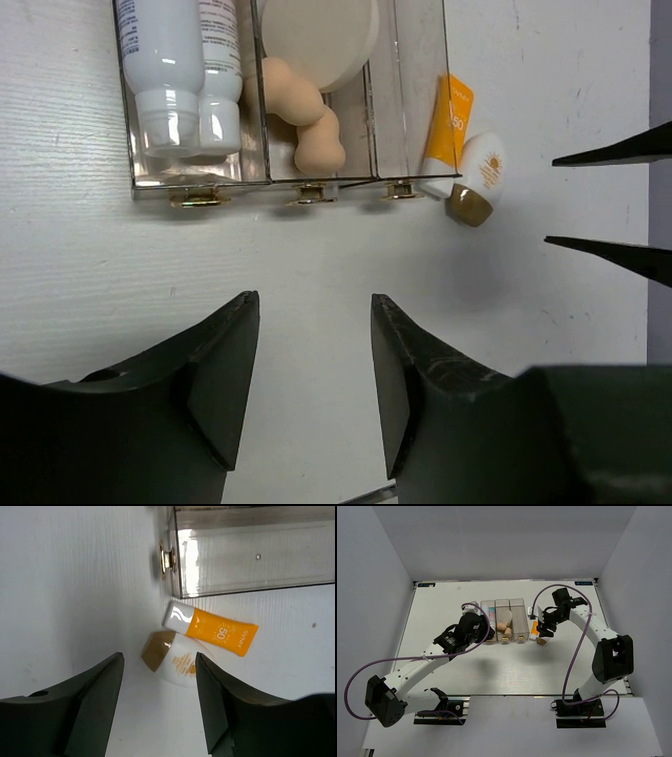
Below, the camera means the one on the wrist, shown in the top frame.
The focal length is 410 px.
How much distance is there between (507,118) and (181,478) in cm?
47.0

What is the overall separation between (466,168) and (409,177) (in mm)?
119

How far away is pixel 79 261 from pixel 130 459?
247mm

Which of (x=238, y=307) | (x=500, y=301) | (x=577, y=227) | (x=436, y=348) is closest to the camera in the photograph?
(x=436, y=348)

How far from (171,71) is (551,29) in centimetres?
45.7

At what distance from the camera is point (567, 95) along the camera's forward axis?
490 mm

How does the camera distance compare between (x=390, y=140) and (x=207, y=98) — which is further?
(x=390, y=140)

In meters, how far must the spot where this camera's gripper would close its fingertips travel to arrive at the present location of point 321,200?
0.157

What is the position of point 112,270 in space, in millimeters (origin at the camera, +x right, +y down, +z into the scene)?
(-146, 10, 276)

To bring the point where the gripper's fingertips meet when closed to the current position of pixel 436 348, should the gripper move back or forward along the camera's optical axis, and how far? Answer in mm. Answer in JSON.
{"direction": "back", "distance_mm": 57}

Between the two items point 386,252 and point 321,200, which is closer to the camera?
point 321,200

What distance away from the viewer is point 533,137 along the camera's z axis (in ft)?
1.525

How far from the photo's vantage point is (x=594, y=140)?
518 mm

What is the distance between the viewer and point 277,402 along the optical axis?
0.335m

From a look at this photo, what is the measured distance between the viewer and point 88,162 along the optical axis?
267 millimetres

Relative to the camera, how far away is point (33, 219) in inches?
10.03

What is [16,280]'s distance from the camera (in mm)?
252

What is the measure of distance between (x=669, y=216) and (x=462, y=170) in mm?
439

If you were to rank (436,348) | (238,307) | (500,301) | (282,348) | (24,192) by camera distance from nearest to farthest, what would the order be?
(436,348), (238,307), (24,192), (282,348), (500,301)

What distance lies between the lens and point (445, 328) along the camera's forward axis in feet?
1.356

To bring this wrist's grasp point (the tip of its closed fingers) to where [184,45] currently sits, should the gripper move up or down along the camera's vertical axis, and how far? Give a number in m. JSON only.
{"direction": "up", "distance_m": 0.132}

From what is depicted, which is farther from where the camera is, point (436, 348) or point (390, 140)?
point (390, 140)

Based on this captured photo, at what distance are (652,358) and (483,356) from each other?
15.20 inches

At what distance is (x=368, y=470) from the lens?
379mm

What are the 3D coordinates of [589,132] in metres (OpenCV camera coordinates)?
(0.329, -0.155, 0.513)

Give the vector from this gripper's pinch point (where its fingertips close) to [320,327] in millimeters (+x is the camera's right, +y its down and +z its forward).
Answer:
(-2, 43, 200)

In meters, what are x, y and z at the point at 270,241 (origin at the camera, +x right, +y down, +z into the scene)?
(-0.046, -0.012, 0.326)
